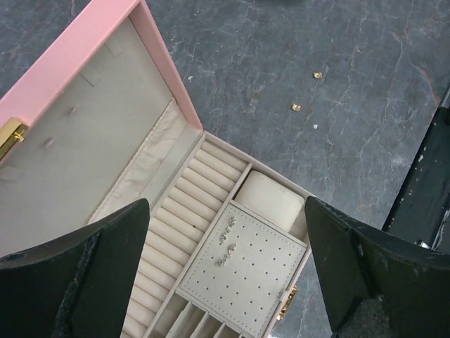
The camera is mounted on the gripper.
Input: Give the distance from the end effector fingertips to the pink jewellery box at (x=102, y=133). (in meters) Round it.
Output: About 0.12 m
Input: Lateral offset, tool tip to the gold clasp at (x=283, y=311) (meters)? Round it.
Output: 0.06 m right
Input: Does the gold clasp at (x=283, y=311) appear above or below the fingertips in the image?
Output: Below
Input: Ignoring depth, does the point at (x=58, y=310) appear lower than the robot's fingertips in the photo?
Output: Yes
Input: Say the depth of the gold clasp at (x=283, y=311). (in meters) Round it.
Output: About 0.28 m
